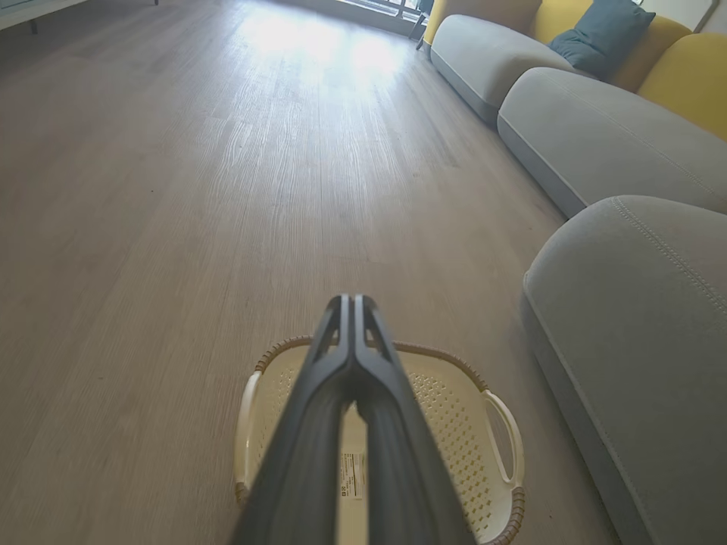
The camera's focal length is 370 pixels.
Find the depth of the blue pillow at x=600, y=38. 1496 mm
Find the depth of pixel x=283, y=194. 915 mm
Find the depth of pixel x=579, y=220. 609 mm
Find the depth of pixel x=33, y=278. 582 mm
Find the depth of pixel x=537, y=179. 1310 mm
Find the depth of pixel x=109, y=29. 1422 mm
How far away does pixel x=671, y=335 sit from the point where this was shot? 442 mm
